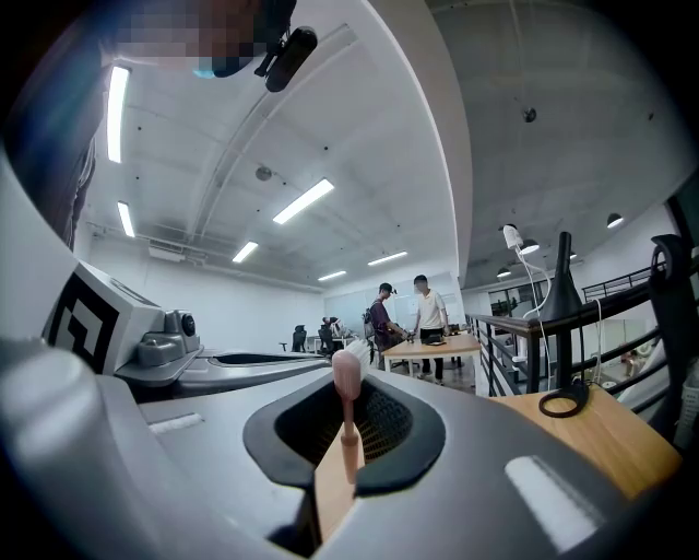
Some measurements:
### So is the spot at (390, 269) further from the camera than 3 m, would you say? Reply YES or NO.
YES

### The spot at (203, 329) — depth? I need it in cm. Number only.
374.2

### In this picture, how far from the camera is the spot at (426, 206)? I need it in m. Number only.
3.552

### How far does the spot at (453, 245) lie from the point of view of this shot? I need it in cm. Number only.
466.7

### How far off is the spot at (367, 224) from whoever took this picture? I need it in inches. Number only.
168.2

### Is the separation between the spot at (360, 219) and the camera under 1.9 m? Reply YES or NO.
NO

